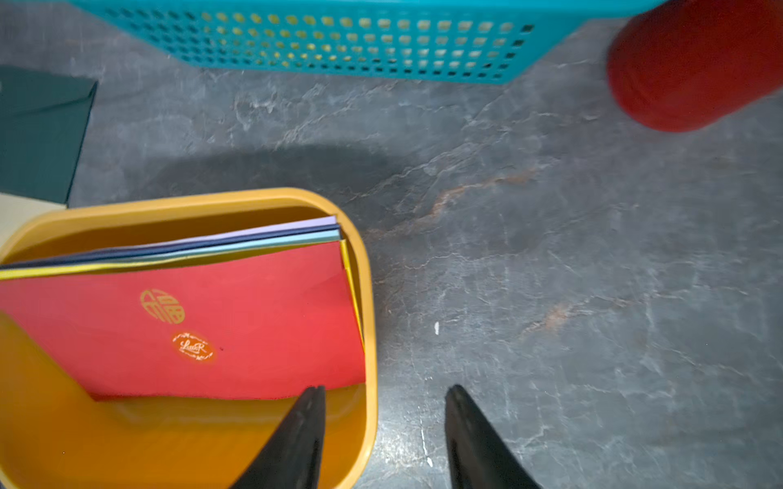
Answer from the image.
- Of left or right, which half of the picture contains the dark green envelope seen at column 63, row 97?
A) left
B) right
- A
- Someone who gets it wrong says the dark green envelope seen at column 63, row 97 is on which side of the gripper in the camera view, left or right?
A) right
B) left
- A
